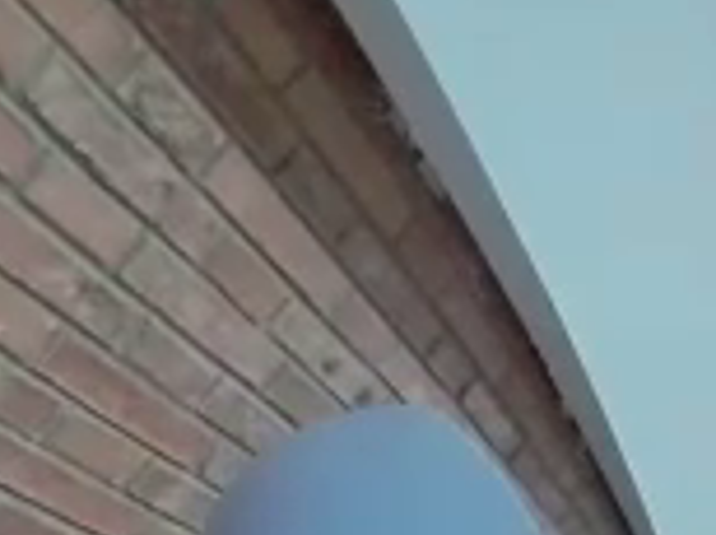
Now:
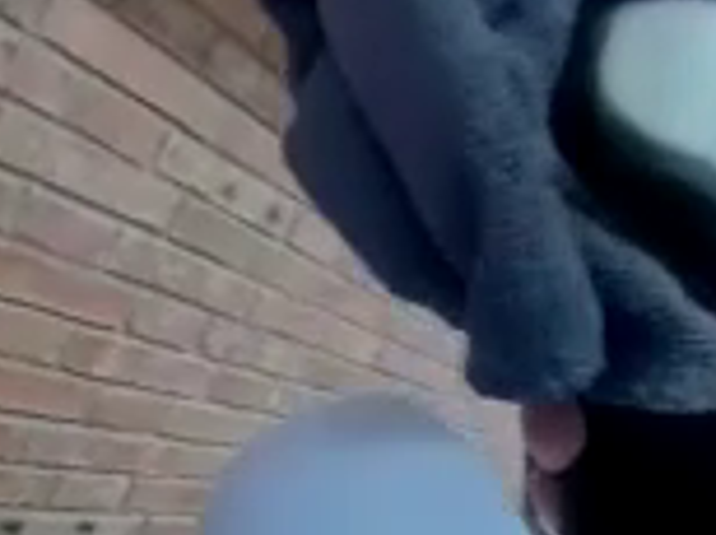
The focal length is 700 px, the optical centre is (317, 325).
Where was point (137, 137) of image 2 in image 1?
[260, 297]
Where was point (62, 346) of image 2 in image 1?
[133, 471]
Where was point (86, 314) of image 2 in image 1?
[164, 447]
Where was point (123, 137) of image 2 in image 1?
[247, 294]
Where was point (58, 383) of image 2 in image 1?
[117, 505]
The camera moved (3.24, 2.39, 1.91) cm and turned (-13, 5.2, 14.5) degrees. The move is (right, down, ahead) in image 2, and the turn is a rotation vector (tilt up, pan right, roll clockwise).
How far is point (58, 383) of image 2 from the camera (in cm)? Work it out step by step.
Same point in image 1: (117, 505)
Lens distortion: too large to triangulate
Estimated depth ≈ 78.5 cm
